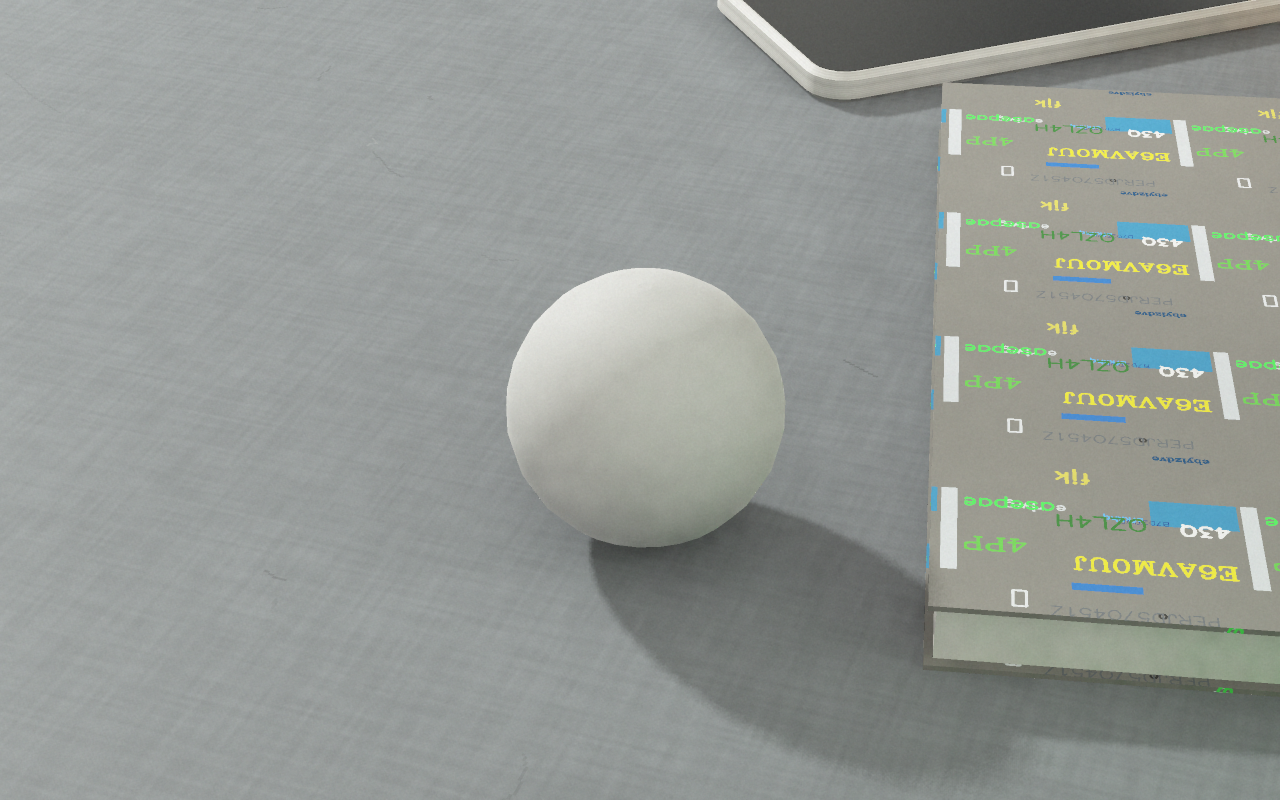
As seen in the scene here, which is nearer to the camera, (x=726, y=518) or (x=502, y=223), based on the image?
(x=726, y=518)

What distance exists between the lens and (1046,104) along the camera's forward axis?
0.510 m

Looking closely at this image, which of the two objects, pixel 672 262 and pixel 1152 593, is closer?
pixel 1152 593

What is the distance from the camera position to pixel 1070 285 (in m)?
0.440

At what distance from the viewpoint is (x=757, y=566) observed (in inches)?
15.19

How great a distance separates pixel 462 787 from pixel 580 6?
0.995 feet

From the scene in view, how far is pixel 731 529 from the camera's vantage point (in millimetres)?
395

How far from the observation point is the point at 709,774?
34.2 centimetres

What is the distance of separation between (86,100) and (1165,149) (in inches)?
10.23

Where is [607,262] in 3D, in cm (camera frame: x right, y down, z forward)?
(-0.7, -3.0, 47.6)

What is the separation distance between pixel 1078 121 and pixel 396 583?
0.209 metres

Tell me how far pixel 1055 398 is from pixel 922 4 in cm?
19.5

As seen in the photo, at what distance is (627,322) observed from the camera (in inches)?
14.35

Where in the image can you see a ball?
(645, 407)

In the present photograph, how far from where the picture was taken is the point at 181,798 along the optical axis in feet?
1.108

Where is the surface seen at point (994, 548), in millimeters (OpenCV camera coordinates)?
(59, 25, 368)

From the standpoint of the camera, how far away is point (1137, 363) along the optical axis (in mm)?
416

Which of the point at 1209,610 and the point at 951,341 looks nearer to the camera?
the point at 1209,610
